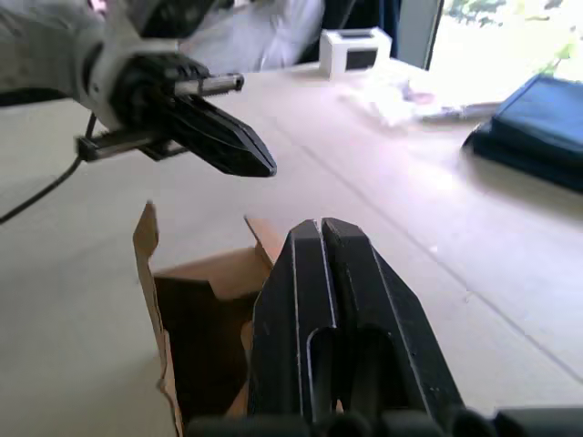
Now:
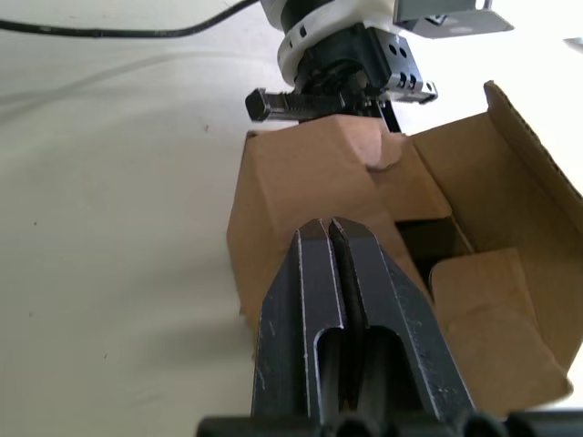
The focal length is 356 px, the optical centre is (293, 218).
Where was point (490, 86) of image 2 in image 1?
[251, 222]
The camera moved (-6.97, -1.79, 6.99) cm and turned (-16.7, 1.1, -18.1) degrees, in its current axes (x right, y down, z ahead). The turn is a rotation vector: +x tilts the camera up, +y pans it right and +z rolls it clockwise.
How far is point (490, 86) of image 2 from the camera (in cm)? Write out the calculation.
In image 1: (251, 222)
Lens distortion: small
With the camera's turn undone = (251, 222) rotated by (16.7, -1.1, 18.1) degrees = (260, 102)
Shift in x = 260 - 490 = -230 px
Pixels from centre = 260 - 293 = -33 px
Depth = (focal length * move right - pixels from centre * move ahead) / shift = (356 * (-6.97) - (-33) * 6.99) / (-230) = (-2481.32 - (-230.67)) / (-230) = -2250.65 / (-230) = 9.8 cm
